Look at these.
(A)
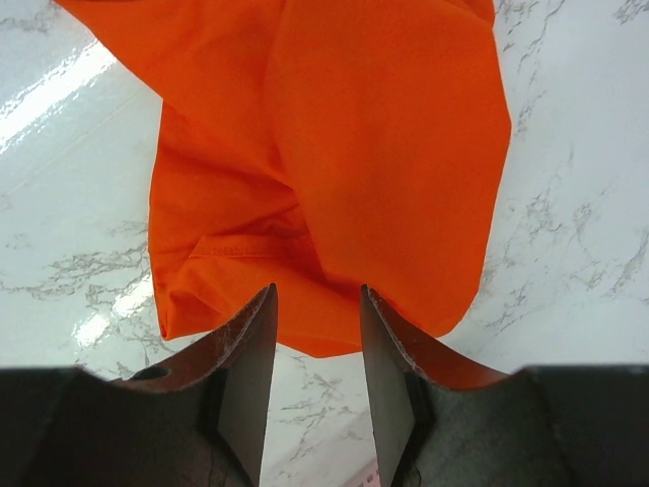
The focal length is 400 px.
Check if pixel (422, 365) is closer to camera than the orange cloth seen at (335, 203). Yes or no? Yes
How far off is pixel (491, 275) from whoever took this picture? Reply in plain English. Its depth is about 0.332m.
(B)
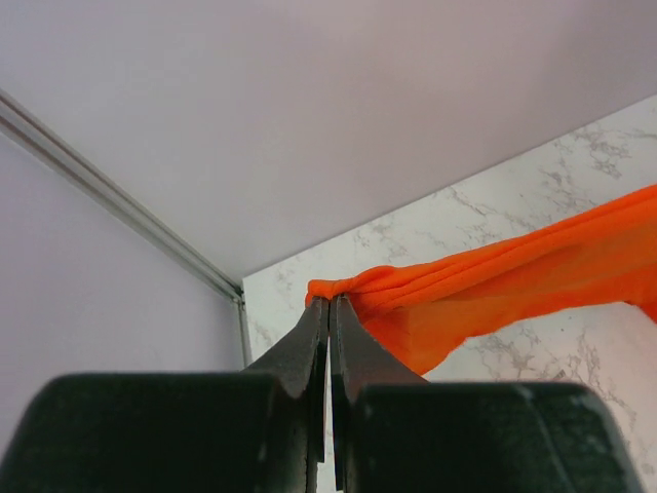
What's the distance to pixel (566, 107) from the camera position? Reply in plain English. It's 0.726m away.
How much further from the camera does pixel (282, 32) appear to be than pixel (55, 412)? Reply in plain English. Just about 0.486m.
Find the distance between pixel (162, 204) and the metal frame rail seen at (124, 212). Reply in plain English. Close to 0.063m.
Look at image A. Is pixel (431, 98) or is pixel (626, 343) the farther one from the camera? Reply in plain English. Pixel (626, 343) is the farther one.
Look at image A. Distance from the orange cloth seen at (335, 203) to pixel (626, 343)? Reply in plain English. Close to 0.358m.
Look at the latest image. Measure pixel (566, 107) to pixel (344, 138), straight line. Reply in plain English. Straight line: 0.417m.
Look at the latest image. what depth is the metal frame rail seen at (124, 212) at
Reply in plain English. Somewhere near 0.641m.
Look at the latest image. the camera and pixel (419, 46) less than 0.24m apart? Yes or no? No
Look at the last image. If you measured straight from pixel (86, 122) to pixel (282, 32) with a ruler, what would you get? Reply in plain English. Approximately 0.293m.
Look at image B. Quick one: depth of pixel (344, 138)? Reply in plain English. That's 0.668m.
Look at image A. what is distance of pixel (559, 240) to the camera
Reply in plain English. Approximately 0.339m.
